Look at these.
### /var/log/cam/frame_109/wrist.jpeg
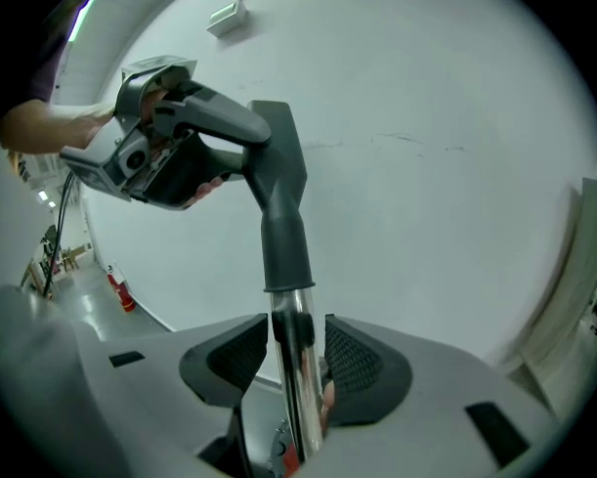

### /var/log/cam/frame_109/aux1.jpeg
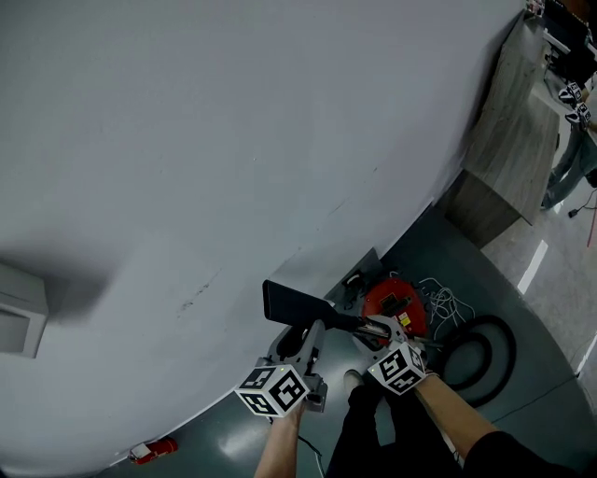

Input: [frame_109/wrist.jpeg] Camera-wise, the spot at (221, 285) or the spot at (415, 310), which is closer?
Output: The spot at (415, 310).
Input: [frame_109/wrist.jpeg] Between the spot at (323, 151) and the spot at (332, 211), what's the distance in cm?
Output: 10.3 centimeters.
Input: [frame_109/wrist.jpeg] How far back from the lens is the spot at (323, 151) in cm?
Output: 22.0 centimeters.
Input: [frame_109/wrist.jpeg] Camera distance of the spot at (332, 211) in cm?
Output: 24.8 centimeters.
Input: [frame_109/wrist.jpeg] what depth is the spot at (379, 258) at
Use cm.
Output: 24.9 centimeters.
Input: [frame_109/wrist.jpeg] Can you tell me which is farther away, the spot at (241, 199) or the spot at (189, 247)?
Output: The spot at (189, 247).
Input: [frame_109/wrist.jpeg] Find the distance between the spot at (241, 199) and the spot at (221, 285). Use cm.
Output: 22.5 centimeters.
